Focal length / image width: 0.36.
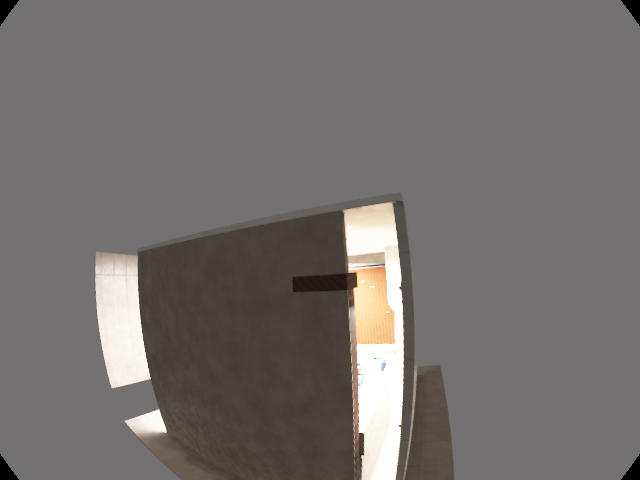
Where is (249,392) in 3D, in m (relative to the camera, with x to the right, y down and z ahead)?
(-0.543, 1.174, 1.462)

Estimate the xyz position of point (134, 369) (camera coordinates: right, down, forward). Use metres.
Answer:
(-4.025, 2.810, 3.326)

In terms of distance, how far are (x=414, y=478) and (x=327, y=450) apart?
1.38 meters

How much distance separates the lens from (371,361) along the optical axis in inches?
172.34

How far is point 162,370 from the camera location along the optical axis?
6.539 ft

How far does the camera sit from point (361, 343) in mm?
4451

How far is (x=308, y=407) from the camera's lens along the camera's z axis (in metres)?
1.27

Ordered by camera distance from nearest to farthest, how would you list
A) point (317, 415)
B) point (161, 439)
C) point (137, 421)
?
point (317, 415) → point (161, 439) → point (137, 421)

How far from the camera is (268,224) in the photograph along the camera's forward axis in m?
1.53

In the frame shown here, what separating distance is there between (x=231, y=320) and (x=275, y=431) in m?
0.96

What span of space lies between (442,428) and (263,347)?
2811 mm

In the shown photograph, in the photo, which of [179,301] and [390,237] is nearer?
[179,301]

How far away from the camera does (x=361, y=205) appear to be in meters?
1.29

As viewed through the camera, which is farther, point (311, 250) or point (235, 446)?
point (235, 446)

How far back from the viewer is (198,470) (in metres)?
1.45

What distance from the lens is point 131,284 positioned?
379.0 centimetres

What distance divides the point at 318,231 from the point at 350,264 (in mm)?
3552

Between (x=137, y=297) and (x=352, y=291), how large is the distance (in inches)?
196.14

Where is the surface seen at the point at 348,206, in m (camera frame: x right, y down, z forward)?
(0.164, -0.193, 1.320)

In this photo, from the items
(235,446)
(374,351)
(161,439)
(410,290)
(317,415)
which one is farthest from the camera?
(374,351)

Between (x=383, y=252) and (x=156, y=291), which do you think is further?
(x=383, y=252)

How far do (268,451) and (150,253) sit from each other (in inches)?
94.88

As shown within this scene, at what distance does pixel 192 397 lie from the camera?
5.718ft
